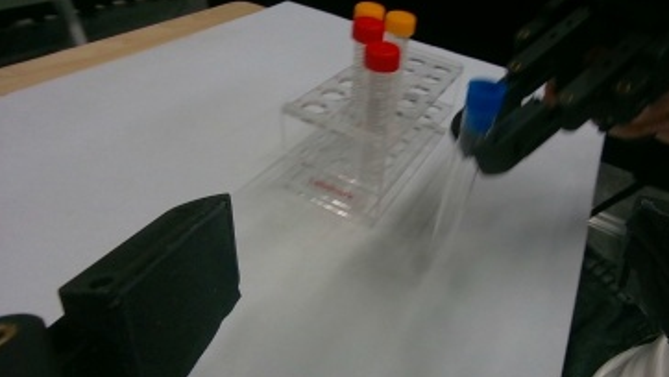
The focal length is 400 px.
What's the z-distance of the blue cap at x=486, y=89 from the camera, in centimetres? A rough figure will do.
17 cm.
